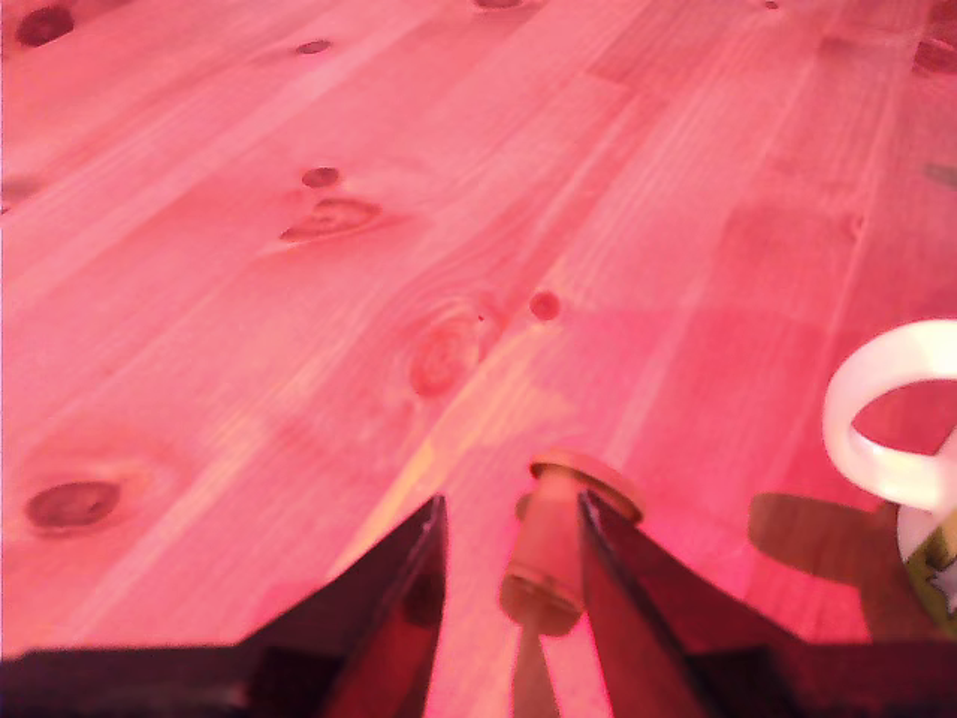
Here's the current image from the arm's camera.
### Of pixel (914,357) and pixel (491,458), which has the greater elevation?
Pixel (914,357)

